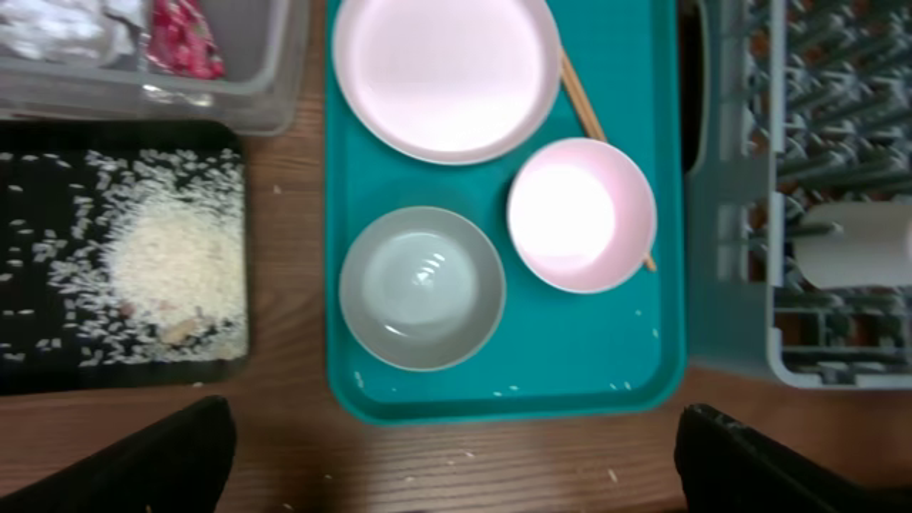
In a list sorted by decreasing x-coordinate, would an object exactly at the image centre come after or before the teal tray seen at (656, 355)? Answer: after
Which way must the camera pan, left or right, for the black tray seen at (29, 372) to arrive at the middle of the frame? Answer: left
